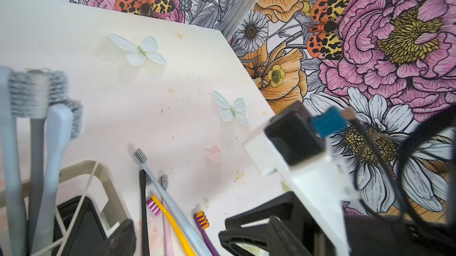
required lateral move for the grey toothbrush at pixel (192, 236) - Left.
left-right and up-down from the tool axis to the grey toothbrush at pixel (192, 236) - 0.01 m to the left, 0.17 m down.
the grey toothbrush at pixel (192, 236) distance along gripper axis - 0.11 m.
